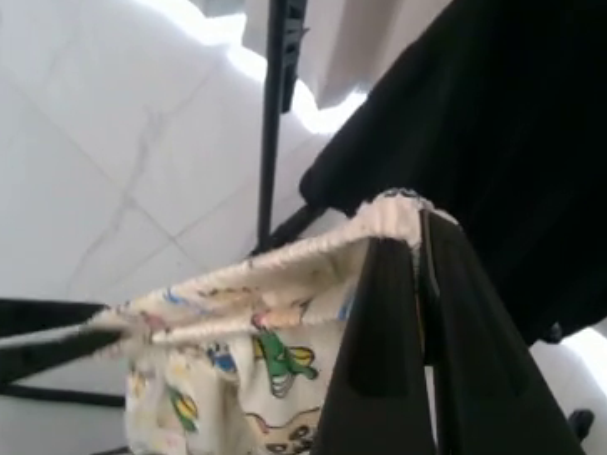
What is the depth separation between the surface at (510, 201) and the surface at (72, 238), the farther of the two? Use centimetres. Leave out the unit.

67

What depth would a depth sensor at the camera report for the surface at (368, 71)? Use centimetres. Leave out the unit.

117

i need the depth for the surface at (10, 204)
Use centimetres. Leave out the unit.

112

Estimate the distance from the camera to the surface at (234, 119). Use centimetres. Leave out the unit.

128

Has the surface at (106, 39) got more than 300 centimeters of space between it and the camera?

no

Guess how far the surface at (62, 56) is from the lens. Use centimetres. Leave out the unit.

131

